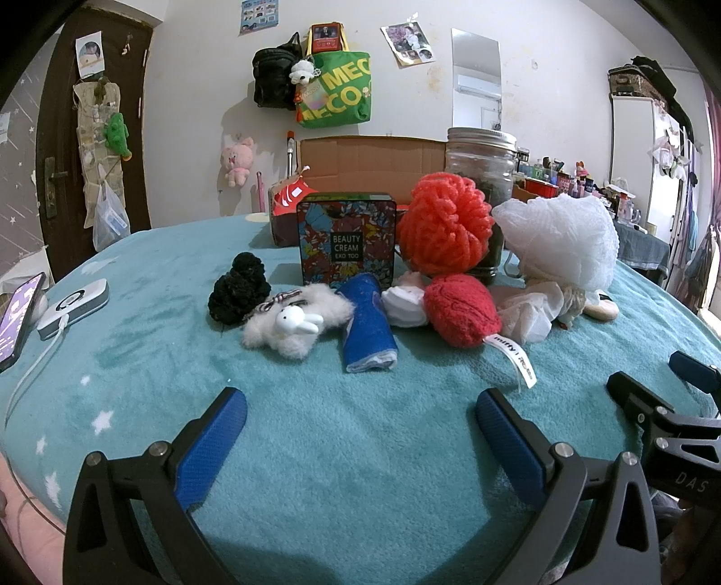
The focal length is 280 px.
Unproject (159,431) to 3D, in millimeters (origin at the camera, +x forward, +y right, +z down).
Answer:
(87, -87, 52)

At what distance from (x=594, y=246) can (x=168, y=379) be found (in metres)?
0.250

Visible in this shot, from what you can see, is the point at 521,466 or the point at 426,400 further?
the point at 426,400

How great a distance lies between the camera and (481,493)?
0.073m

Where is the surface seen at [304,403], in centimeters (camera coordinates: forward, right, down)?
(11.0, -2.4, 3.9)

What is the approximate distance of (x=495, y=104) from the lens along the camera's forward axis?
306.7 cm

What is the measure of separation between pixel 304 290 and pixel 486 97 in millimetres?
4833

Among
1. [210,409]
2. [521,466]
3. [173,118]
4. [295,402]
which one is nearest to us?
[521,466]

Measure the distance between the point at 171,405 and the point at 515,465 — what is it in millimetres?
141

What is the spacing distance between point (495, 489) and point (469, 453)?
1.8cm

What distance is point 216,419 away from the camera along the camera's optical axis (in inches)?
3.17

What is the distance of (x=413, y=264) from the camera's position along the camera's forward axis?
0.571 ft

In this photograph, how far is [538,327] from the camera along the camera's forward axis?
127 mm

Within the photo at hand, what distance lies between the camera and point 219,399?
0.091 metres

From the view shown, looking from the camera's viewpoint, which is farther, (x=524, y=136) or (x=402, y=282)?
(x=524, y=136)

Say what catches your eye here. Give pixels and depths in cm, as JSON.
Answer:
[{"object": "black knitted scrunchie", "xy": [239, 287], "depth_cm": 14.8}, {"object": "teal fleece blanket", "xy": [361, 428], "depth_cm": 10.0}]

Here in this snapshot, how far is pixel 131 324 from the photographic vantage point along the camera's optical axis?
0.511ft

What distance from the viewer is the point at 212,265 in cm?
24.9
